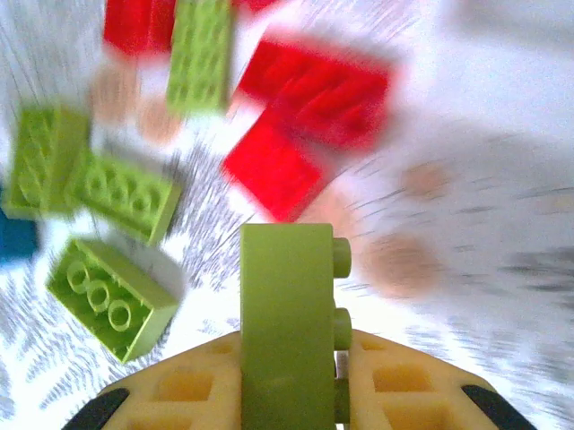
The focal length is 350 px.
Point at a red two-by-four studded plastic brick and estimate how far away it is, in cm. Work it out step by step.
Location: (138, 29)
Edges: (104, 28), (172, 28)
Size in pixels = 172 - 104 = 68 px
Real size ~ 3.7 cm
Distance = focal length * real size / size in pixels = 350 * 3.7 / 68 = 19.0 cm
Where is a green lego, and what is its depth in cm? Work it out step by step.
Location: (114, 299)
Edges: (64, 252), (156, 339)
Size in pixels = sqrt((156 - 64)**2 + (339 - 252)**2) = 127 px
Real size ~ 6.6 cm
Distance = focal length * real size / size in pixels = 350 * 6.6 / 127 = 18.2 cm
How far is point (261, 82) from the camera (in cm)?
15.3
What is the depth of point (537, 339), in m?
0.132
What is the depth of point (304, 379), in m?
0.069
